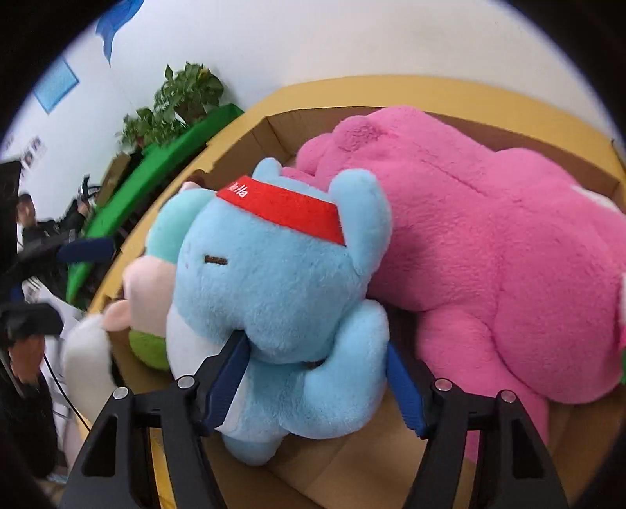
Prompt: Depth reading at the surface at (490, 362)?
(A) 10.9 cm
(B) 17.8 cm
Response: A

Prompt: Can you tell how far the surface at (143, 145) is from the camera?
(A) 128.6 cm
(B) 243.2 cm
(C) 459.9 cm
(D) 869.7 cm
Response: A

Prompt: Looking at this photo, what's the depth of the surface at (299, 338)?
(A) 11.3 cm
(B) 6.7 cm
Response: A

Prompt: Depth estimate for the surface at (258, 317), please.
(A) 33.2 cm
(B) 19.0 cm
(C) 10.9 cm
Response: C

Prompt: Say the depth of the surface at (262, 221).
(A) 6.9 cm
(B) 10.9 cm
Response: B

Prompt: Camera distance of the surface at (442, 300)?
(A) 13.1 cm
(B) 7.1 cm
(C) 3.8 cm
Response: A

